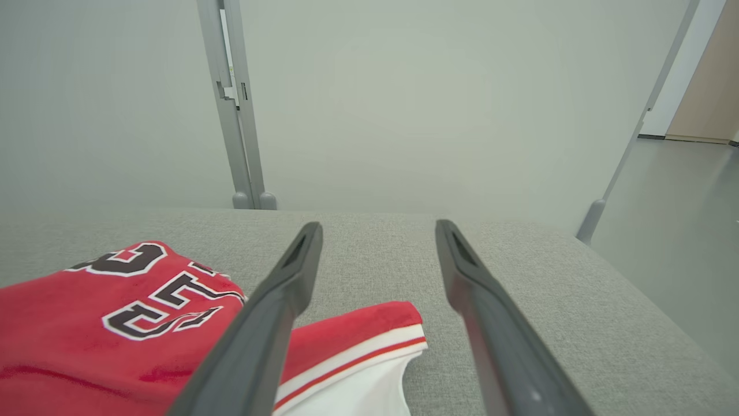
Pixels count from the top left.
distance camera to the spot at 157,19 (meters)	0.546
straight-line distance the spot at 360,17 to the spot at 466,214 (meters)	0.551
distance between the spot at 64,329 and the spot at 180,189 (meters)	0.657
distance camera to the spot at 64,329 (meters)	0.156
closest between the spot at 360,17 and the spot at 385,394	spot at 385,394
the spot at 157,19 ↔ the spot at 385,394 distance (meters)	0.751
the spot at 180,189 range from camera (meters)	0.725
